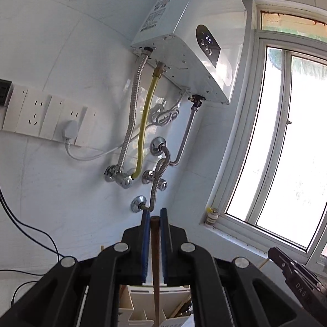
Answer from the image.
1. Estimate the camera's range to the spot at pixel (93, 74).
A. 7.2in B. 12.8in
B. 12.8in
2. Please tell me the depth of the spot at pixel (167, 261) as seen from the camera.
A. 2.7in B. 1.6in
A. 2.7in
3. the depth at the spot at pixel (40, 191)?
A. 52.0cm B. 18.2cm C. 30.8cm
C. 30.8cm
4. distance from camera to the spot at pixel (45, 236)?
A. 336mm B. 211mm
A. 336mm
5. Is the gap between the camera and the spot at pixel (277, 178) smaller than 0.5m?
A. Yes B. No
B. No
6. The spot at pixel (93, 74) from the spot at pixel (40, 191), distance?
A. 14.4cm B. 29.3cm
B. 29.3cm
